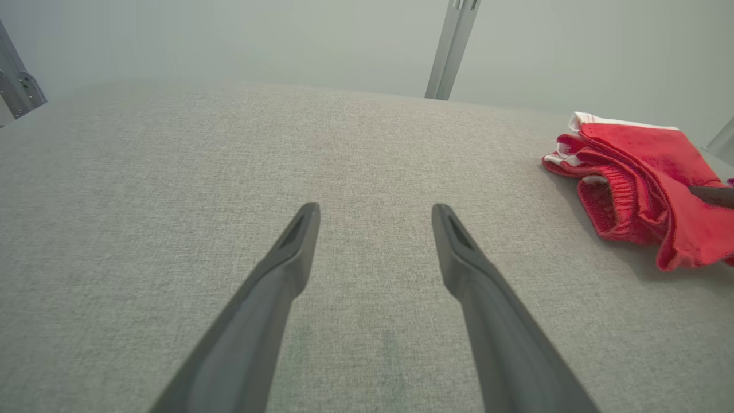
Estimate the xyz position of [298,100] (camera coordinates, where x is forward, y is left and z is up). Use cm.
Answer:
(32.5, 8.0, 11.6)

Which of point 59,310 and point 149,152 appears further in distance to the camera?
point 149,152

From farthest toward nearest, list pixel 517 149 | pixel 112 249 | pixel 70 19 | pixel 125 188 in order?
pixel 70 19, pixel 517 149, pixel 125 188, pixel 112 249

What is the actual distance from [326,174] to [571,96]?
84.9 cm

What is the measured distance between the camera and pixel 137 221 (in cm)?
17.0

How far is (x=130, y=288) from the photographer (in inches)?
5.55

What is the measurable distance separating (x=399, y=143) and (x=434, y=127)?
0.066 m

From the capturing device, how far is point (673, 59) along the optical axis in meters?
0.687

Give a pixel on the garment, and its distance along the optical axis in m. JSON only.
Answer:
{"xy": [636, 183], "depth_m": 0.202}

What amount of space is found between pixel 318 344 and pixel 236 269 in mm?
62

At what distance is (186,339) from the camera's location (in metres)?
0.130

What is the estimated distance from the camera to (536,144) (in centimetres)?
32.0

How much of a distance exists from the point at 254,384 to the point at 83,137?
284 millimetres

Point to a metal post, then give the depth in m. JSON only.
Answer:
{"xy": [452, 48], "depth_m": 0.646}

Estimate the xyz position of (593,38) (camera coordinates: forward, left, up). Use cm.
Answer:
(64.9, -55.1, 39.5)

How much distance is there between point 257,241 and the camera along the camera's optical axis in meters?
0.172

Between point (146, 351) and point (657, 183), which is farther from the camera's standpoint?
point (657, 183)

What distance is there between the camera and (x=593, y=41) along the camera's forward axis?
0.653m

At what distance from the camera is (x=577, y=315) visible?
6.62 inches
